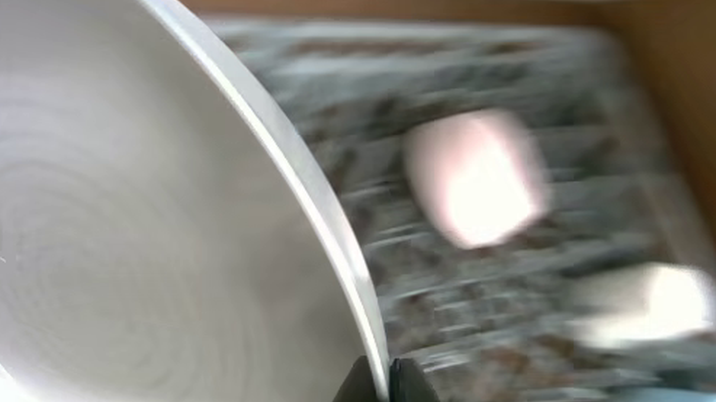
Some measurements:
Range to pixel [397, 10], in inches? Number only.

20.5

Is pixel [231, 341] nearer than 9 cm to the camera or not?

no

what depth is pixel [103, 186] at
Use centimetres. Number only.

11.4

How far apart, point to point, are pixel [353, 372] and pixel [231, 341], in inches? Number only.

2.0

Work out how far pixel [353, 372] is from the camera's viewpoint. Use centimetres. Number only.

8.3

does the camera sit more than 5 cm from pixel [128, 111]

yes

